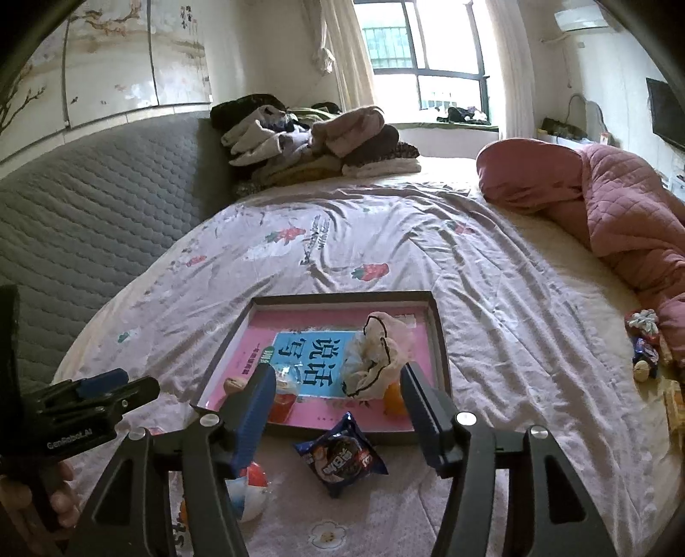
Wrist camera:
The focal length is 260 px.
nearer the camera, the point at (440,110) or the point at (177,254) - the point at (177,254)
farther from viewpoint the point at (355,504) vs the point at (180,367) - the point at (180,367)
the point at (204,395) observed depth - 0.30 m
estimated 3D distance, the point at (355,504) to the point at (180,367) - 0.33 m
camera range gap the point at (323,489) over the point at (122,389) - 0.08 m
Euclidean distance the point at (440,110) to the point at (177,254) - 3.07 m
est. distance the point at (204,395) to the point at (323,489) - 0.20 m
